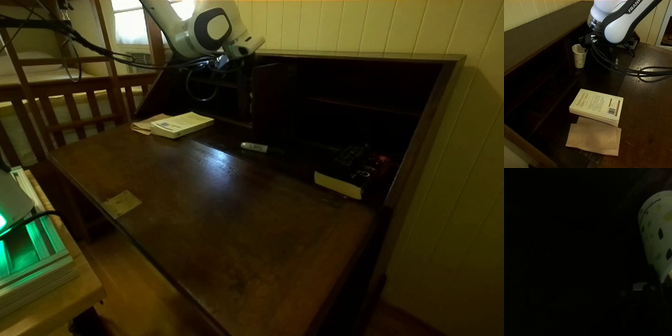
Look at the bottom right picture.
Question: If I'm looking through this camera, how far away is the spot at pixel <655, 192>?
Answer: 0.227 meters.

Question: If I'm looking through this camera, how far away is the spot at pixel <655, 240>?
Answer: 0.158 meters.

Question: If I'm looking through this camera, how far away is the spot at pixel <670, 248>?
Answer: 0.135 meters.

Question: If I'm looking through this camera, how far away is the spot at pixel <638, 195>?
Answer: 0.230 meters.

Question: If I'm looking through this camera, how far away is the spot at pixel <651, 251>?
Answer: 0.160 meters.

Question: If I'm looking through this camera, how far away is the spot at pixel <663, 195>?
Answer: 0.197 meters.

